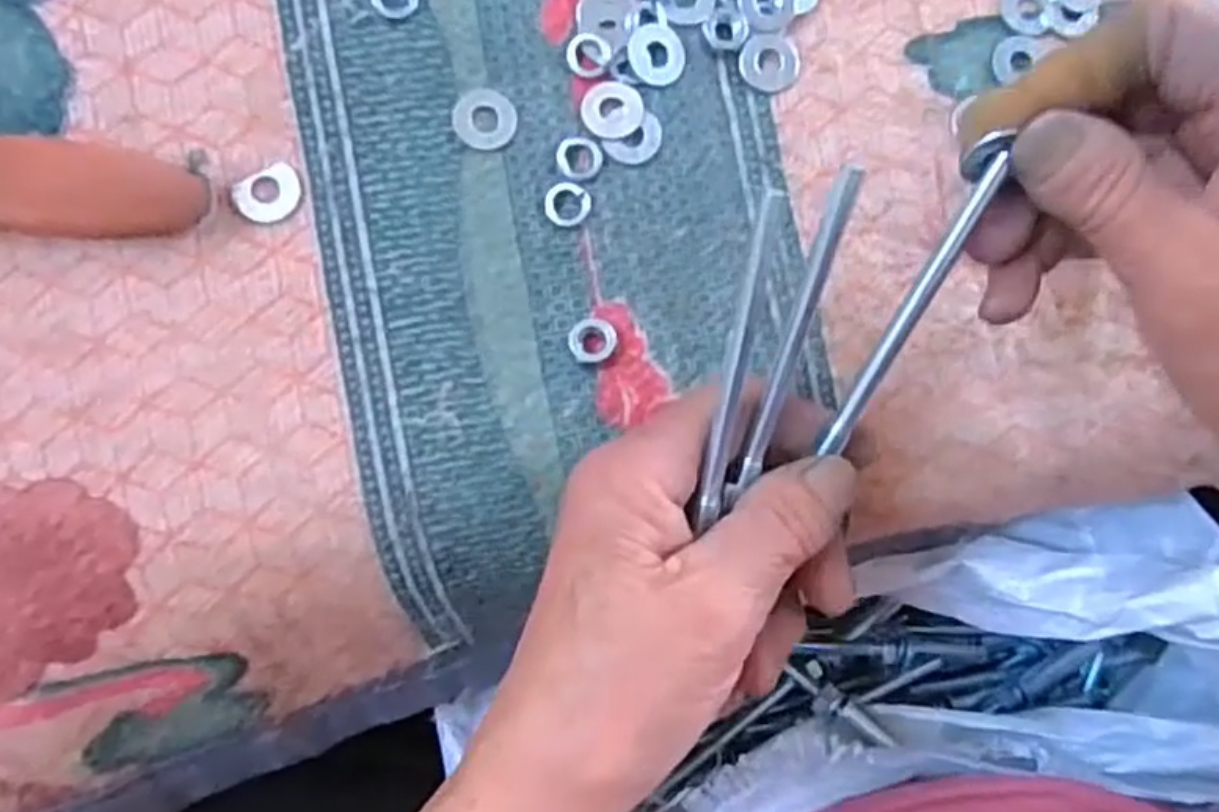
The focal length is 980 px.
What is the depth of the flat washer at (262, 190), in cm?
28.2
